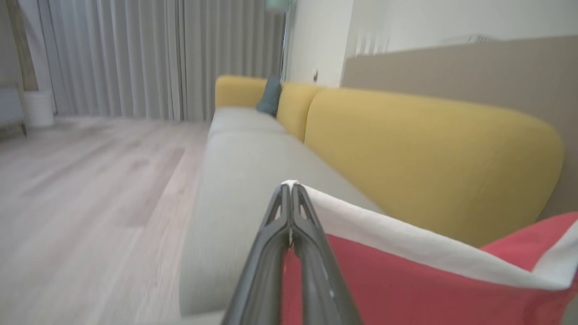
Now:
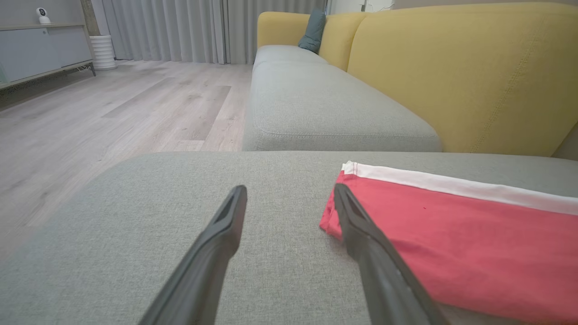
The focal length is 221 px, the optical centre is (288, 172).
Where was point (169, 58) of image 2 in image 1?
[119, 113]
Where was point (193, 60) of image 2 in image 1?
[146, 116]
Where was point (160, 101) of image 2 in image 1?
[98, 171]
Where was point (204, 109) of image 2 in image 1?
[150, 181]
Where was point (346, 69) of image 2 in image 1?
[303, 140]
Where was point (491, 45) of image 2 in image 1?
[448, 152]
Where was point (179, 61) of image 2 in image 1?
[130, 116]
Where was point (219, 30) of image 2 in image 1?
[176, 89]
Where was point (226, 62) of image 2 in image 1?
[182, 119]
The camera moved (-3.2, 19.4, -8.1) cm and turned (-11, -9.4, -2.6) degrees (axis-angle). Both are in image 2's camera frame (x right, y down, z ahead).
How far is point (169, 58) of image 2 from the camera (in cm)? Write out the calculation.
Same point in image 1: (119, 113)
Lens distortion: small
Corrected for the turn = (119, 113) rotated by (11, 9.4, 2.6) degrees = (165, 67)
Shift in y = 67 - 58 = 9 px, too small to triangulate
Depth ≈ 323.4 cm
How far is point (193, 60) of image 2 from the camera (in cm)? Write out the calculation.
Same point in image 1: (146, 116)
Lens distortion: small
Corrected for the turn = (146, 116) rotated by (11, 9.4, 2.6) degrees = (189, 69)
Shift in y = 69 - 60 = 9 px, too small to triangulate
Depth ≈ 327.7 cm
